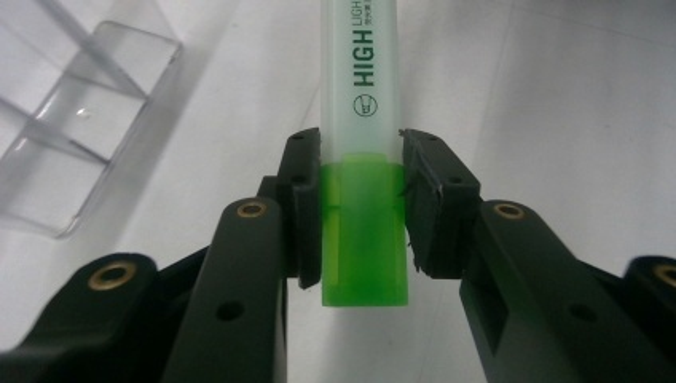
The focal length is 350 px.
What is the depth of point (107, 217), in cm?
17.3
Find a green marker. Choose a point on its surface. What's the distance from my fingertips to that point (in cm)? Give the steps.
Where the fingertips would meet: pixel (353, 176), depth ≈ 10.8 cm
Green marker: pixel (362, 171), depth ≈ 8.9 cm
Forward = object depth − fingertip depth = 8.9 − 10.8 = -1.9 cm
Right of the fingertips ≈ 0.2 cm
Down from the fingertips ≈ -0.1 cm
Straight-line distance = √(forward² + right² + down²) = √((-1.9)² + 0.2² + (-0.1)²) = 1.9 cm
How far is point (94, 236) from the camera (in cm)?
17.0
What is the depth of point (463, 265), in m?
0.08
